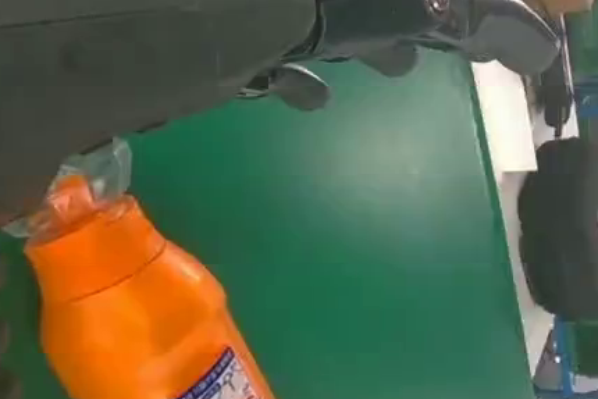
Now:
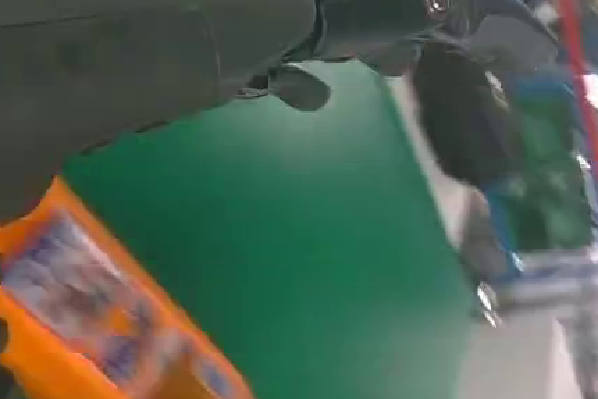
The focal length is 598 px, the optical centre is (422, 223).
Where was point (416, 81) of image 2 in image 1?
[524, 205]
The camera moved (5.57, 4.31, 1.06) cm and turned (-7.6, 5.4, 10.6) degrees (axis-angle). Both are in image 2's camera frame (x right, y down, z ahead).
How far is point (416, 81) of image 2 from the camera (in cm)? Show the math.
In image 1: (524, 205)
Lens distortion: small
Corrected for the turn = (524, 205) rotated by (7.6, -5.4, -10.6) degrees = (456, 112)
Parallax in x = 456 - 416 = 40 px
Pixels from centre = 456 - 422 = 34 px
Depth = (focal length × move right - pixels from centre × move ahead) / parallax = (598 × 5.57 - 34 × 1.06) / 40 = (3330.86 - 36.04) / 40 = 3294.82 / 40 = 82.4 cm
